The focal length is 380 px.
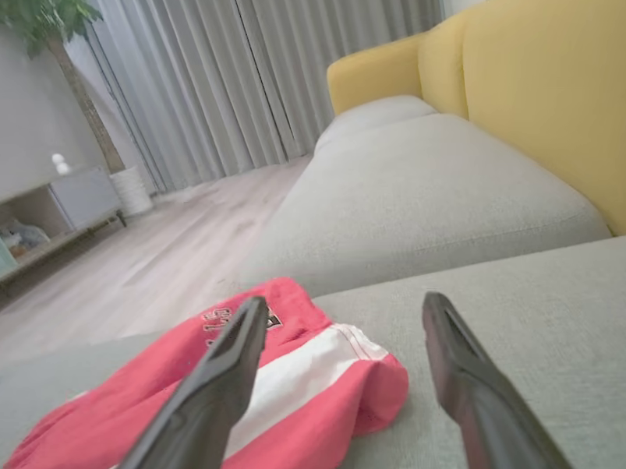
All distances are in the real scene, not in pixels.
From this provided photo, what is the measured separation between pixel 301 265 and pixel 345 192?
0.735 ft

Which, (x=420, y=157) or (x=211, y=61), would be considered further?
(x=211, y=61)

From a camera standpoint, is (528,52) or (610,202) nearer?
(610,202)

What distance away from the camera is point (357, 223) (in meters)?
0.60

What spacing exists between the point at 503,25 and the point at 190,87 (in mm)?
3216

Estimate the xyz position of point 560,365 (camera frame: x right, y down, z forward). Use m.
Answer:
(0.147, 0.078, 0.210)

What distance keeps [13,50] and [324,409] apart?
11.999 ft

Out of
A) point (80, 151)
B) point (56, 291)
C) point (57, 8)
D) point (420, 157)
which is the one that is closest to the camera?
point (420, 157)

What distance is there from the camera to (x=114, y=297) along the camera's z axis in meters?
1.70

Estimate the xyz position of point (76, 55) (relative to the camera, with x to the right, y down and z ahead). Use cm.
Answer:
(-196.2, -147.8, 344.9)

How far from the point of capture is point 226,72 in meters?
3.53

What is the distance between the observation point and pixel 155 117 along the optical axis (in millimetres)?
3757

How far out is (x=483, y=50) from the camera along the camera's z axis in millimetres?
1077

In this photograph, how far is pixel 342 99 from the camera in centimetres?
269.1

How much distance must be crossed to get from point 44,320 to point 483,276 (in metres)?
1.92

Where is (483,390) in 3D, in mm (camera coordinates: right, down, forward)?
(34, 31, 72)

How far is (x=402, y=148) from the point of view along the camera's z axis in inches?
37.63

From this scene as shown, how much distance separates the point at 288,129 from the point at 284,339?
3.49m

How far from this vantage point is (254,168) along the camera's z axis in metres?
3.79

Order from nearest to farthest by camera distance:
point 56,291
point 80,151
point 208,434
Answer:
point 208,434 → point 56,291 → point 80,151

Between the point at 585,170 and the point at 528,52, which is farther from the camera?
the point at 528,52

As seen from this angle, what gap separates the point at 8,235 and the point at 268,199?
150.3cm

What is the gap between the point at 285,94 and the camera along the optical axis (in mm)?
3527
